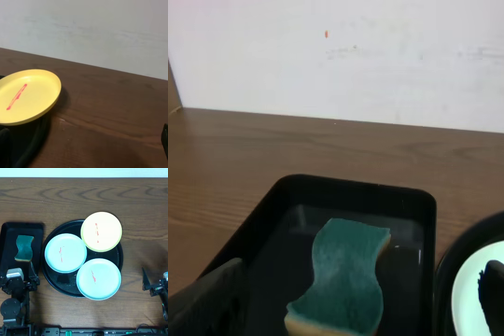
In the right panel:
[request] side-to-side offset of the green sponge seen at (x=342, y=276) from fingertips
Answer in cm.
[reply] Around 1.8 centimetres left.
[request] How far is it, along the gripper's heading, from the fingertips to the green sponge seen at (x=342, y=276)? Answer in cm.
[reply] Approximately 12.0 centimetres.
